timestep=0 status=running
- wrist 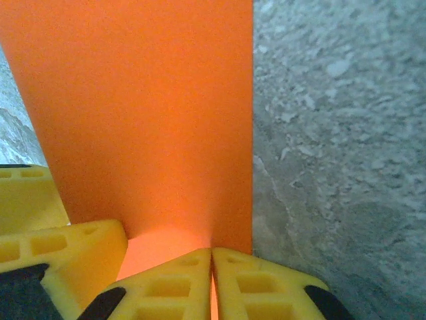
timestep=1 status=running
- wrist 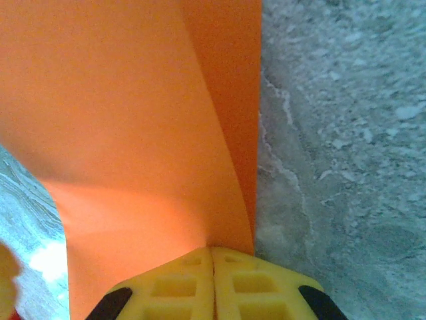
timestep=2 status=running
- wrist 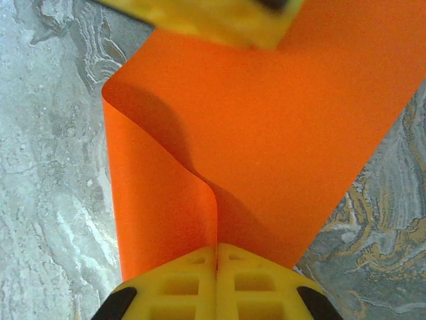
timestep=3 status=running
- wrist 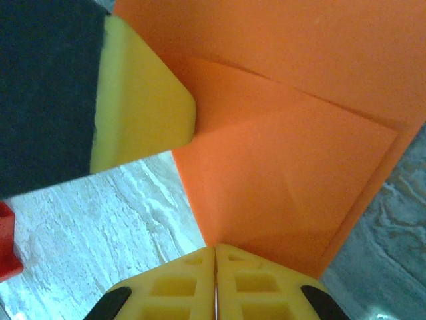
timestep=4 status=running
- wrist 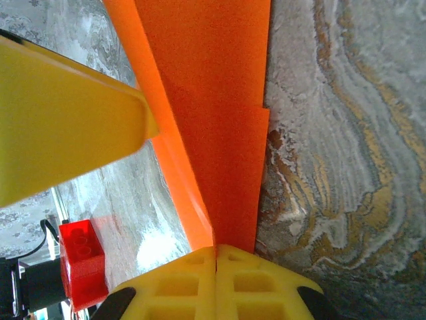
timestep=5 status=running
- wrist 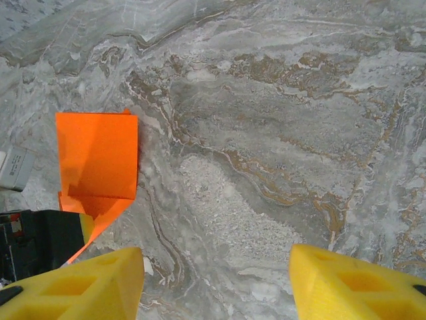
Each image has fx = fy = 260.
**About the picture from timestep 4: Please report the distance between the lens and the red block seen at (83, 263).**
9.8 inches

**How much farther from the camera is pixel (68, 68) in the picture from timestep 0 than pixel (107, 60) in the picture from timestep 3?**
1.1 inches

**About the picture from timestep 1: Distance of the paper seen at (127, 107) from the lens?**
3.1 inches

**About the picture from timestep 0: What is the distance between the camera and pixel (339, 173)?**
2.1 inches

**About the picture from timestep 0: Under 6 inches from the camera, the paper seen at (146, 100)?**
yes

